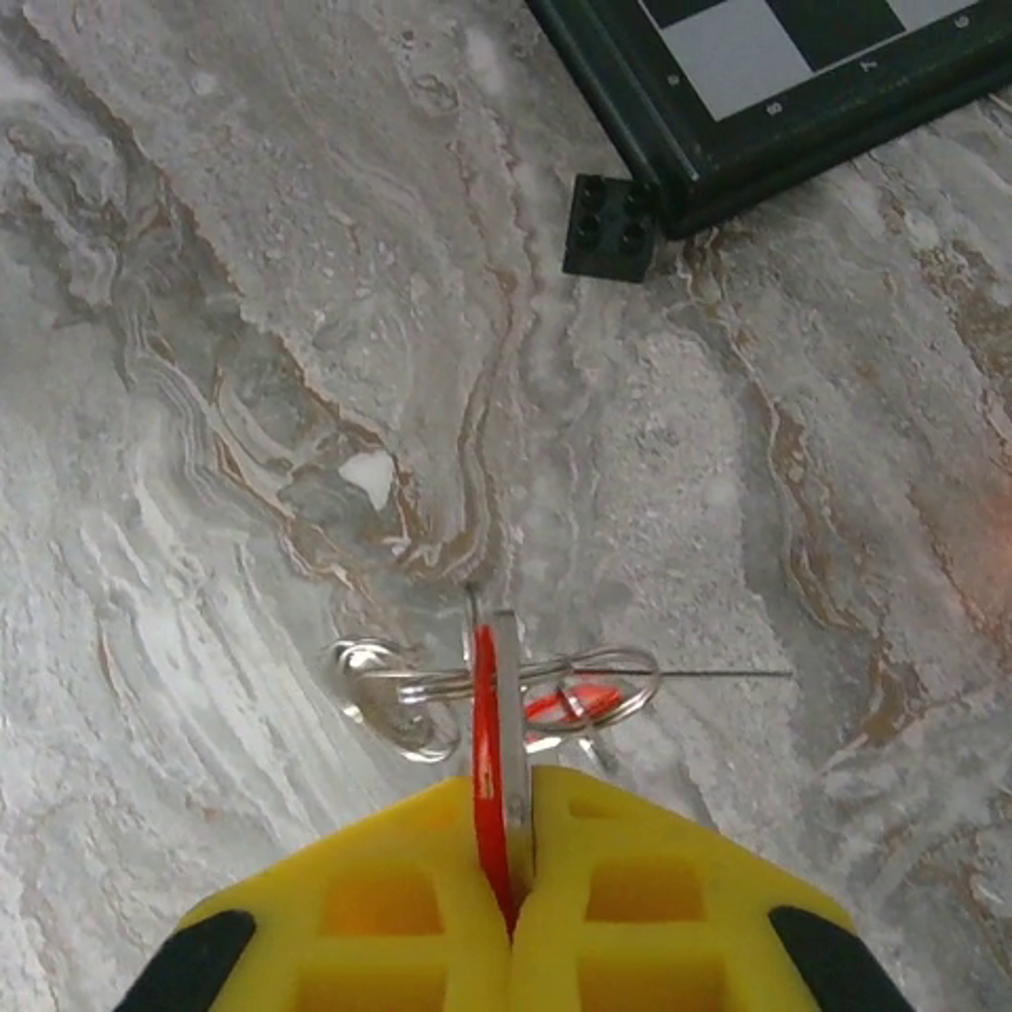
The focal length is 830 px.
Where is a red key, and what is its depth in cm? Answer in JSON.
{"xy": [490, 717], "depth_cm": 6.9}
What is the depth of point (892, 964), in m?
0.267
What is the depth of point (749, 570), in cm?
29.3
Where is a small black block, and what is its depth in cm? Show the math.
Position in the image: (614, 222)
Opposite edges: (605, 279), (620, 179)
Span in pixels = sqrt((620 - 605)^2 + (279 - 179)^2) = 101 px
Physical span ≈ 3.6 cm
Distance = focal length * physical span / span in pixels = 830 * 3.6 / 101 = 29.6 cm
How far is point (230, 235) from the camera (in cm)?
31.8
